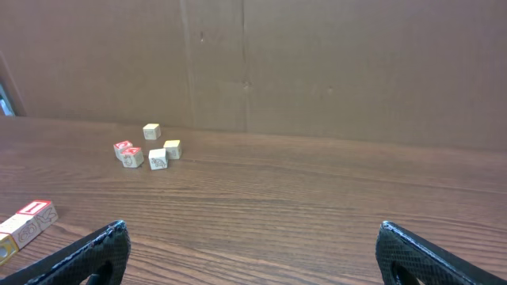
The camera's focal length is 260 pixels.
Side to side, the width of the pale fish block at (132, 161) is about 3.6 centimetres.
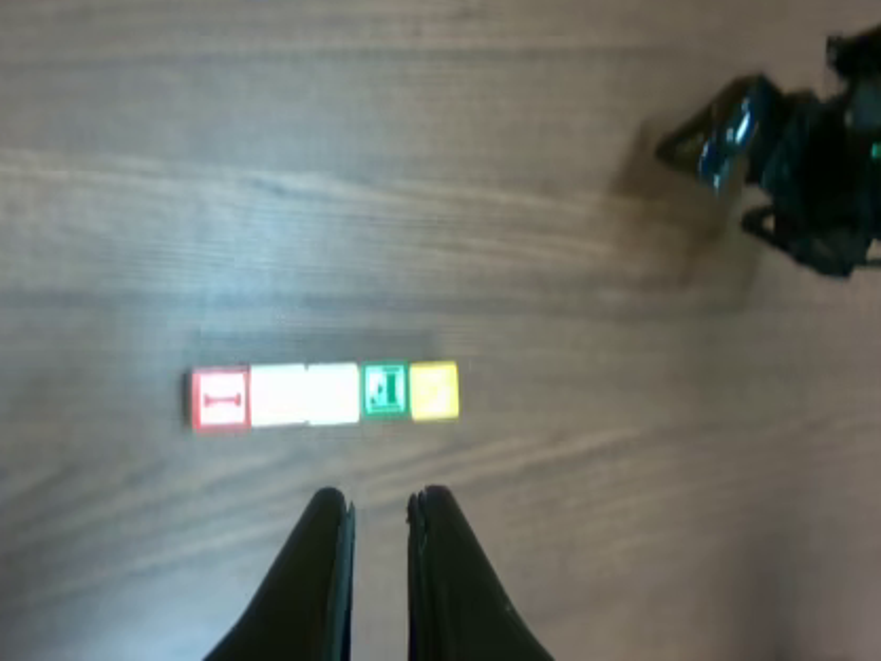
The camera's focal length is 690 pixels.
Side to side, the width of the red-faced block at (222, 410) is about 2.8 centimetres.
